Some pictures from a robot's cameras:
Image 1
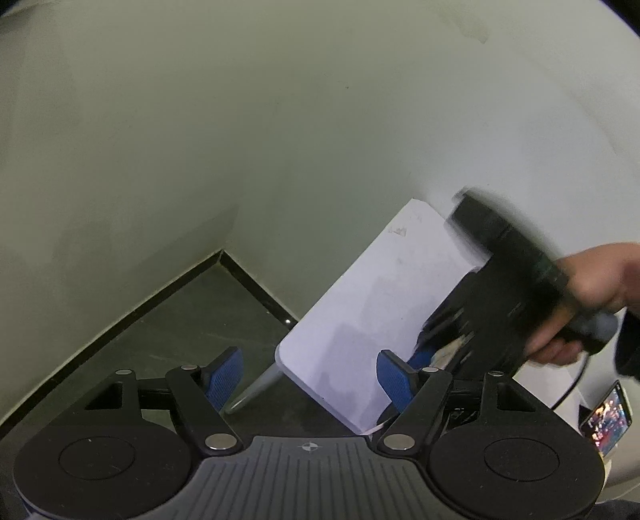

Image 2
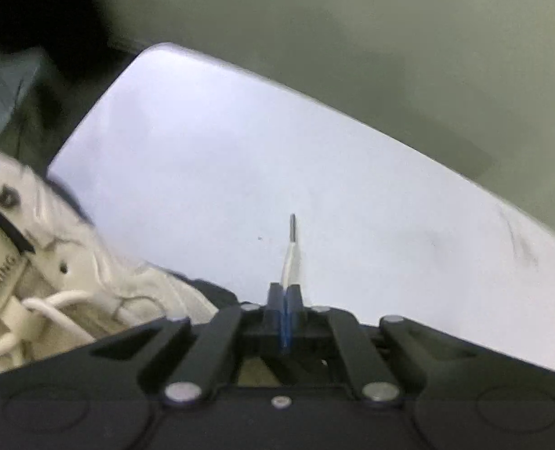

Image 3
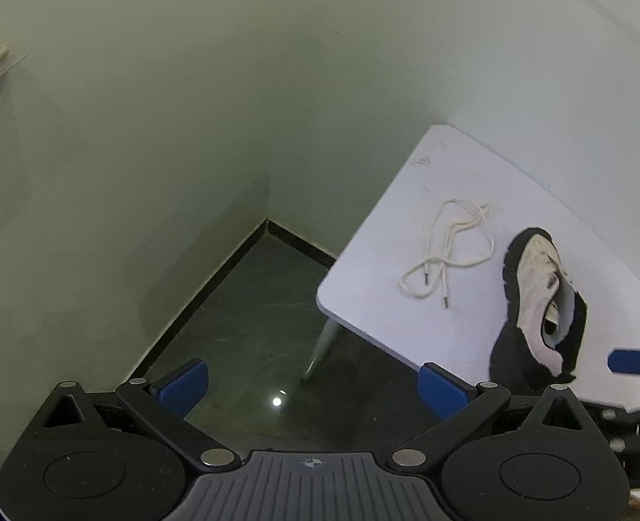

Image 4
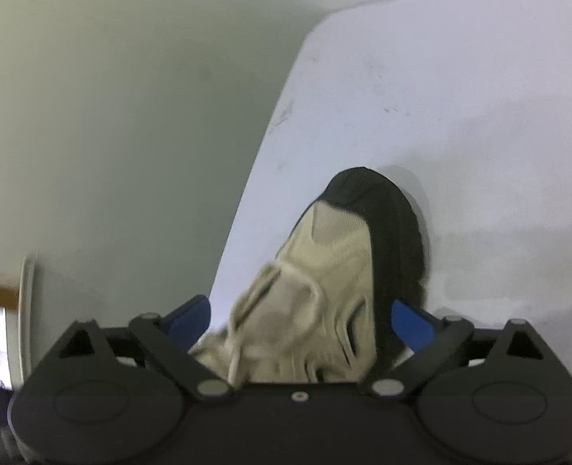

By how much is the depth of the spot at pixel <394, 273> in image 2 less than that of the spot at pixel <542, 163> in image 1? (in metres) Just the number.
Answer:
0.224
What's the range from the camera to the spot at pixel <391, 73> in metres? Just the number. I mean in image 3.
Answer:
0.500
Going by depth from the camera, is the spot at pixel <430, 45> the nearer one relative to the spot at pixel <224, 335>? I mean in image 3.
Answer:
yep
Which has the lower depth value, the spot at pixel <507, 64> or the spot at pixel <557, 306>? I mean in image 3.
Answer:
spot at pixel <557, 306>
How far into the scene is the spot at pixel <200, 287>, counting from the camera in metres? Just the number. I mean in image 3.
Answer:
0.891
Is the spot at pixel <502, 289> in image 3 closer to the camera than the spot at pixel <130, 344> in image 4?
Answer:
nope
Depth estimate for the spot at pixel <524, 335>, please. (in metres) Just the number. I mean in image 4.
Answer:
0.067
